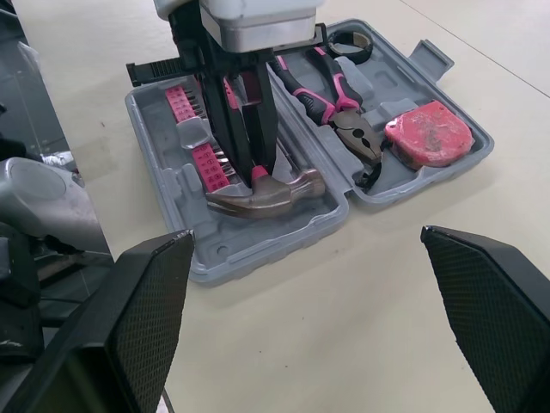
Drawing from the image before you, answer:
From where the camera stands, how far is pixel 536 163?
275mm

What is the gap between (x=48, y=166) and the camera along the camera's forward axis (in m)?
0.41

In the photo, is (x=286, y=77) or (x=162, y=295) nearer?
(x=162, y=295)

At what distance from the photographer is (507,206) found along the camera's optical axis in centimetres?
25.5

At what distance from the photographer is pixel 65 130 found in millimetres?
312

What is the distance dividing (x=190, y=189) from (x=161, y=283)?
7.26 inches

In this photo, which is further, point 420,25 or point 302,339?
point 420,25

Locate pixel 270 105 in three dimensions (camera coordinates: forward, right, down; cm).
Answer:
(21.4, -0.5, -6.6)

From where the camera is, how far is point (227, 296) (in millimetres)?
228

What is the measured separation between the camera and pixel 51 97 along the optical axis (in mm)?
335

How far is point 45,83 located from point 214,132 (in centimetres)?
25.1

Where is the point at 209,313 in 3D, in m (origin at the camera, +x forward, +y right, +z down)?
(0.222, -0.045, 0.068)

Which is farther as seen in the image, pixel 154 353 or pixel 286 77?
pixel 286 77

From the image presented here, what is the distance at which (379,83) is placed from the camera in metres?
0.31

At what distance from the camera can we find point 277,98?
294mm

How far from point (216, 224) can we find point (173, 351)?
16.4 cm

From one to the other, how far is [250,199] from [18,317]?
0.841 ft

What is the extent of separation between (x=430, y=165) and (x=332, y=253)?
0.325 feet

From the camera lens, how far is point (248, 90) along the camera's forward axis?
213 mm

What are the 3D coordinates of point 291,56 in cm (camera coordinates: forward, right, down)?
(33.8, 1.4, -15.4)

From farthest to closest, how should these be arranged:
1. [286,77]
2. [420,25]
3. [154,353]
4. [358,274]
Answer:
[420,25]
[286,77]
[358,274]
[154,353]

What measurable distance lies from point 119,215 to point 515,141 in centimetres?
33.3

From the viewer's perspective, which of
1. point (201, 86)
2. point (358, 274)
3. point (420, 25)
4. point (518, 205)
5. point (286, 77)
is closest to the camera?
point (201, 86)
